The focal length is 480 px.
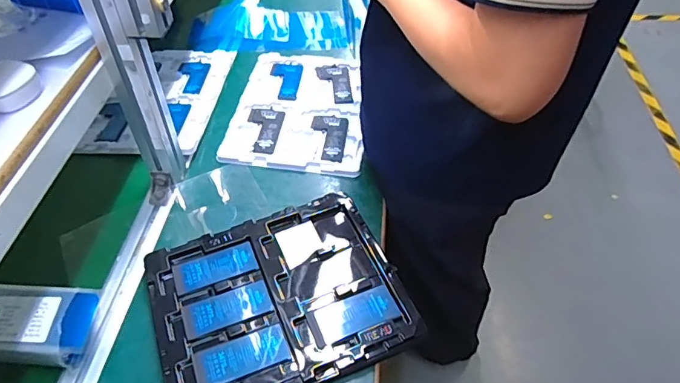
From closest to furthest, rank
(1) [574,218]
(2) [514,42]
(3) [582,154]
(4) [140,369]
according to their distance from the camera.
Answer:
1. (2) [514,42]
2. (4) [140,369]
3. (1) [574,218]
4. (3) [582,154]

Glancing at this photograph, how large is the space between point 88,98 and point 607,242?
163.2 cm

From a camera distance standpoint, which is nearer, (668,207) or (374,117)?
(374,117)

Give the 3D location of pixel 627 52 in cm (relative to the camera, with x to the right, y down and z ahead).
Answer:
(129.6, -63.6, 227.1)

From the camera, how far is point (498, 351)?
4.513ft

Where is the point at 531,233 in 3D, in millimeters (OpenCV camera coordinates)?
(625, 137, 1645)

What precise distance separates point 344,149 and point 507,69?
1.275 ft

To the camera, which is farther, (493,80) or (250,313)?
(250,313)

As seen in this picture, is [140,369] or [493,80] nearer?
[493,80]

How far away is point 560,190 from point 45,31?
1650mm

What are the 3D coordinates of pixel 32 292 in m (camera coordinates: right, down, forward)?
(-0.348, 0.114, 0.522)

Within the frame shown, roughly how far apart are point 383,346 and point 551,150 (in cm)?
32.1

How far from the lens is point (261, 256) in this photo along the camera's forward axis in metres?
0.593

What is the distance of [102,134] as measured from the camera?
76.6 centimetres

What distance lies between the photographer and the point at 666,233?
5.349 feet

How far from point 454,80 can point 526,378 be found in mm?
1167

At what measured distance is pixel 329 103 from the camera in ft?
2.700

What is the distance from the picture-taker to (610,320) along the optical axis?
1.481m

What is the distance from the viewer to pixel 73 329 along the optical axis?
1.643ft

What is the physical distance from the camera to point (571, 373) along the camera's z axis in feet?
4.505

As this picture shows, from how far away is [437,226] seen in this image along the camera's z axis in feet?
2.215

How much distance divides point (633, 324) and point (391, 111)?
1266 millimetres

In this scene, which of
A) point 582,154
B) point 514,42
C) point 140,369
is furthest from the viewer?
point 582,154
